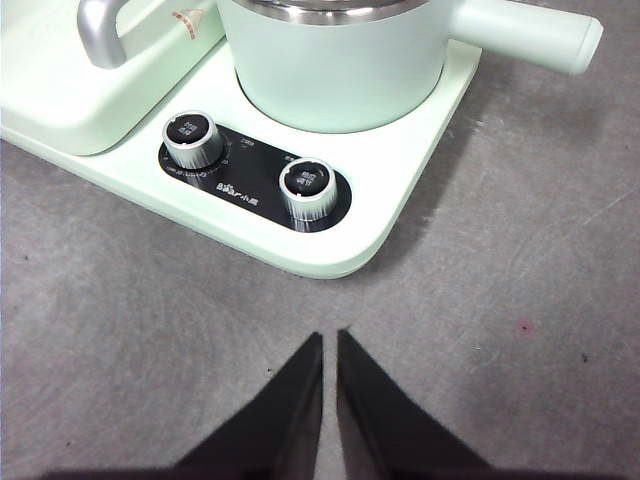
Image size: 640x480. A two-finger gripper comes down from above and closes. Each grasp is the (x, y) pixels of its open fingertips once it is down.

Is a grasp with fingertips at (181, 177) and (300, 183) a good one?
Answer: No

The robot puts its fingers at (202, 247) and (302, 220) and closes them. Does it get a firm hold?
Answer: No

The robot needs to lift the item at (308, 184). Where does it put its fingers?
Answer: [[264, 198], [354, 188]]

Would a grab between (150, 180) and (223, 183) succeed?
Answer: No

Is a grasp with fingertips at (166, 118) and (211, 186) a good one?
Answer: Yes

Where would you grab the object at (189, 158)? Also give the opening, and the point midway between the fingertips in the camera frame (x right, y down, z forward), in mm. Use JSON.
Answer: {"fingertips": [[153, 137], [240, 158]], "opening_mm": 63, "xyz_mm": [-86, -59, 295]}

